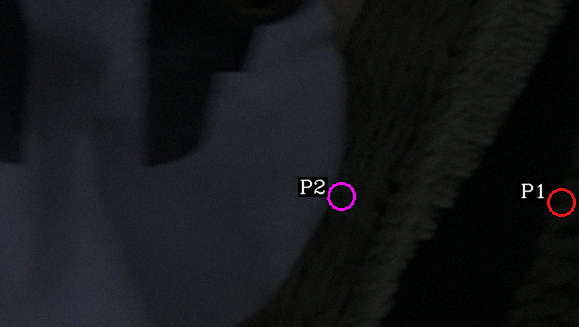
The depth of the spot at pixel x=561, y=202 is 9.2 cm.
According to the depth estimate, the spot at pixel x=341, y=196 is 15.0 cm from the camera.
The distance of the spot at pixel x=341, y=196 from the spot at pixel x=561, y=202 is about 6.3 cm.
